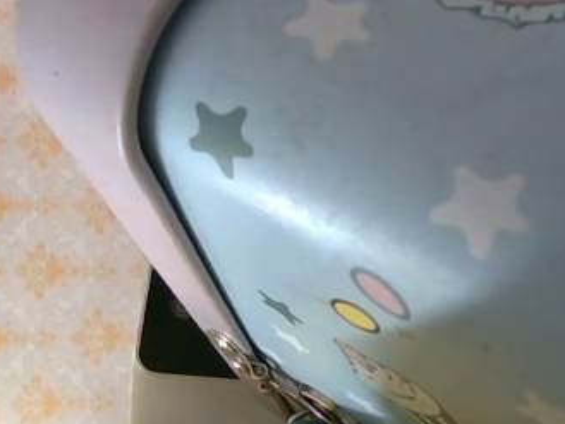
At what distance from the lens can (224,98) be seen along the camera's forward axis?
59mm

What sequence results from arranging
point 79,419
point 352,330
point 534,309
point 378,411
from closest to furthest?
point 534,309, point 352,330, point 378,411, point 79,419

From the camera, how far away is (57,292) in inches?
29.96

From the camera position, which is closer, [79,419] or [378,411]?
[378,411]

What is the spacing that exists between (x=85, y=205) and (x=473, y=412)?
0.742 metres

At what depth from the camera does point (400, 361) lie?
0.224 ft

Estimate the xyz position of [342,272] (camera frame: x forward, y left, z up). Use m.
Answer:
(0.061, -0.006, -0.005)

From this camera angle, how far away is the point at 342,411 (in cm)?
10.9

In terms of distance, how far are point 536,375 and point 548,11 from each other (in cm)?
2.9

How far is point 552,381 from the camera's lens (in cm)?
4.9

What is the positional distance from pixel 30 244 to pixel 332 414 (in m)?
0.712

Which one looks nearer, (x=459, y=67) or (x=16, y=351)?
(x=459, y=67)

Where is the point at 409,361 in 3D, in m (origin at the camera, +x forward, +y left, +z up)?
(0.066, -0.013, -0.015)

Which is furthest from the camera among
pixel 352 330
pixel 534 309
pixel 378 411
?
pixel 378 411

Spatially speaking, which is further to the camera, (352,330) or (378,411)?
(378,411)

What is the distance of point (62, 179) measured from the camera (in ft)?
2.535

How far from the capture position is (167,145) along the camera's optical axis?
64 millimetres

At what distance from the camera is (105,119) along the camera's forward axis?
2.57 inches

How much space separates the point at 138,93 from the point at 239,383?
147 millimetres

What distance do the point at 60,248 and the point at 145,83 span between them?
2.427 ft

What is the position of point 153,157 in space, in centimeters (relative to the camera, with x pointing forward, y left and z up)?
(6.7, 1.2, 0.5)

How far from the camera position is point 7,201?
30.41 inches

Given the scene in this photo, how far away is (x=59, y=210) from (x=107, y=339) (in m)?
0.150
